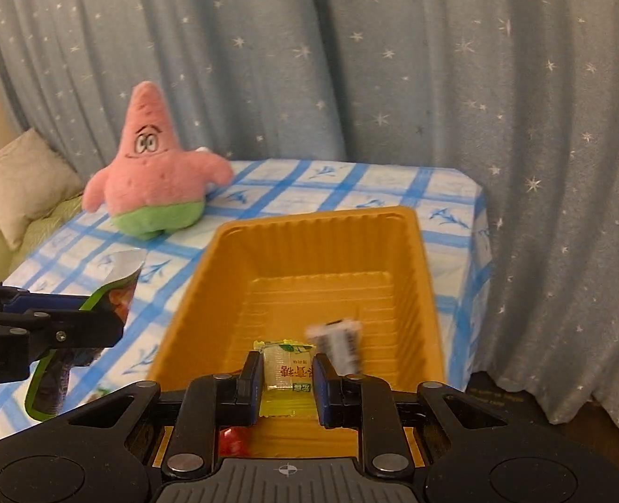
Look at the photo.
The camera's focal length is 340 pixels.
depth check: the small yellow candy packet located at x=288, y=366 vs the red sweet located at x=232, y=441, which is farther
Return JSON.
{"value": "red sweet"}
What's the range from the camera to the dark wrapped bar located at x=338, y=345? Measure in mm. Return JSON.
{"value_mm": 283}
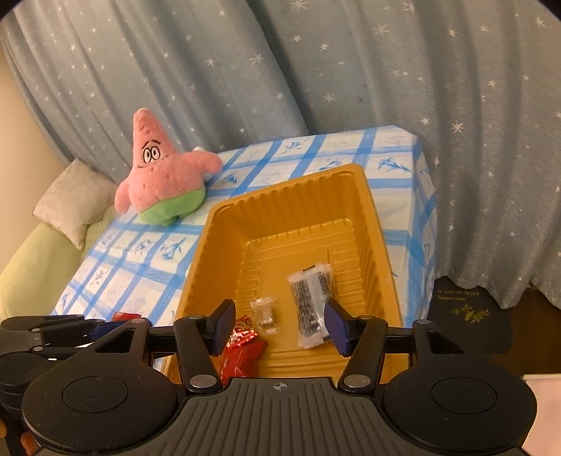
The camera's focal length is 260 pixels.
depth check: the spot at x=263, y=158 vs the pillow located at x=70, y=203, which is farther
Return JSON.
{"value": "pillow located at x=70, y=203"}
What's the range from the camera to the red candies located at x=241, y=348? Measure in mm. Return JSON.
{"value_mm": 247}
